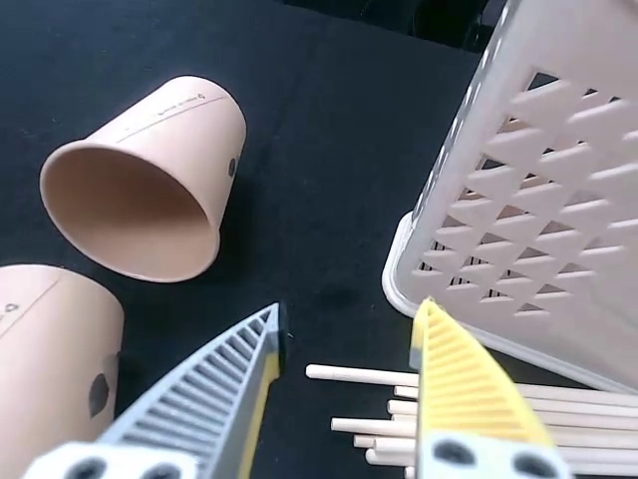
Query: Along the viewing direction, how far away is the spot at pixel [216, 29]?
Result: 14.0 inches
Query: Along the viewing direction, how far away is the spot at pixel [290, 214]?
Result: 9.8 inches
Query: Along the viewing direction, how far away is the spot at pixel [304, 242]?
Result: 9.3 inches
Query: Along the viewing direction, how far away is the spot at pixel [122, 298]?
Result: 8.0 inches
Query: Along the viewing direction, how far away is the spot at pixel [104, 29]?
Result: 13.1 inches
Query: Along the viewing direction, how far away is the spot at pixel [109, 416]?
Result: 5.7 inches
